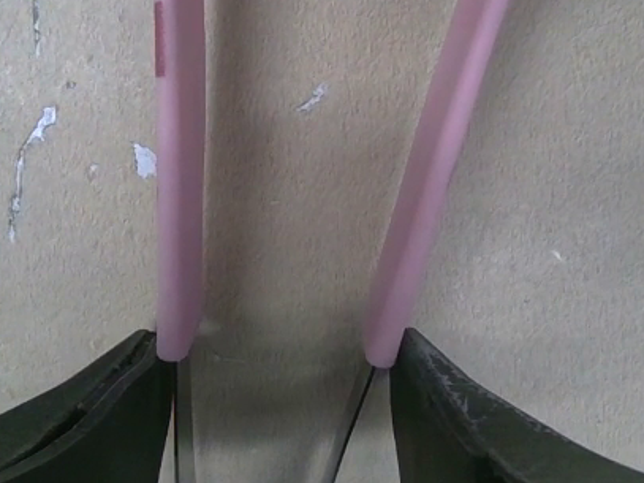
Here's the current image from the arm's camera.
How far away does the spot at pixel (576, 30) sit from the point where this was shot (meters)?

0.135 metres

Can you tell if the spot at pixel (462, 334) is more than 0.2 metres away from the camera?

no

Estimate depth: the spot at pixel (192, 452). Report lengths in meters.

0.160 metres

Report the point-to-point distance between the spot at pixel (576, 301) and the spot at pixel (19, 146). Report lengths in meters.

0.124 metres

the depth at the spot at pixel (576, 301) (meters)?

0.151 metres

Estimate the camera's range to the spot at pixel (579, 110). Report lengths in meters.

0.139 metres

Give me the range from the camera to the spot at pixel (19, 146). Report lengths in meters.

0.139 metres

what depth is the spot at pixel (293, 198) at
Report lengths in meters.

0.143 metres

